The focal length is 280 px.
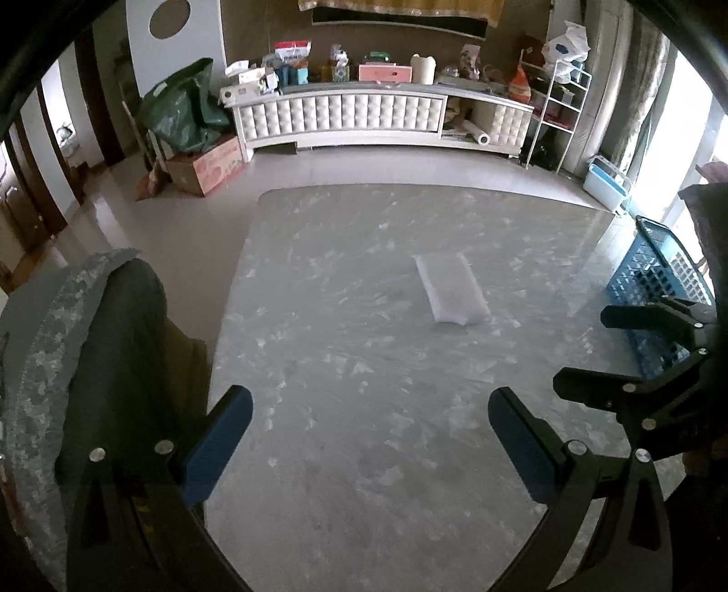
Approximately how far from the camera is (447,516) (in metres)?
0.172

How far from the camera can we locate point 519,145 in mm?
1332

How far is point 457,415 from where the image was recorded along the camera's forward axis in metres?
0.223

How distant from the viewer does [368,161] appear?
4.144ft

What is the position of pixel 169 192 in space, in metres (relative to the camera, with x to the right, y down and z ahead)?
(-1.105, -0.624, 1.161)

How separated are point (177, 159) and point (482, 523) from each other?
1598mm

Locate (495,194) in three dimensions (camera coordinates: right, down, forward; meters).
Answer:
(0.223, -0.194, 0.424)

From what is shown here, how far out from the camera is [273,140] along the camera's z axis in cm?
121.8

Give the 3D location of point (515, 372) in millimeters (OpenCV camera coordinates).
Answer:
(147, 67, 245)

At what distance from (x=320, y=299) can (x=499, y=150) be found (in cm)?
166.9

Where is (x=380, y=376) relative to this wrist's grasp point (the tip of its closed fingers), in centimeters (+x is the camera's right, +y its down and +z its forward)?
(1.1, 2.9, 11.3)

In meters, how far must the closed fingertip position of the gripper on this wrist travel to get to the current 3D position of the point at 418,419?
0.118

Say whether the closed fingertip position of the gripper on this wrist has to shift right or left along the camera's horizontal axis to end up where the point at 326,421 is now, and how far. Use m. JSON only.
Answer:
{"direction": "left", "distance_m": 0.035}

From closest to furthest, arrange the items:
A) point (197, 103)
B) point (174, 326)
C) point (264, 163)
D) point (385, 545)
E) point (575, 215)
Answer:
1. point (385, 545)
2. point (575, 215)
3. point (174, 326)
4. point (197, 103)
5. point (264, 163)

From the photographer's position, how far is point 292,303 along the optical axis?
284mm

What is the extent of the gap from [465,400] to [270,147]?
5.475ft

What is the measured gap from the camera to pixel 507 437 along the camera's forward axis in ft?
0.280

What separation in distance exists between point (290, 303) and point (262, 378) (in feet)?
0.278

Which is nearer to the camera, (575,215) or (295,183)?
(575,215)

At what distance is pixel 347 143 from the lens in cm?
129.0

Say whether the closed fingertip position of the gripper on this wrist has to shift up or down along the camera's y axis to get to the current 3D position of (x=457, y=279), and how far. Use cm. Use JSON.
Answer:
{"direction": "up", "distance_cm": 6.2}

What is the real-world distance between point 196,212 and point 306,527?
128.5 cm

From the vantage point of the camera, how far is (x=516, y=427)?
80 mm

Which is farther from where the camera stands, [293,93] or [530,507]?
[293,93]

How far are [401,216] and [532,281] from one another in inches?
7.74

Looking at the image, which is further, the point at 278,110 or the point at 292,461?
the point at 278,110

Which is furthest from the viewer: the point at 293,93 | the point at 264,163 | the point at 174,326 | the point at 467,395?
the point at 264,163
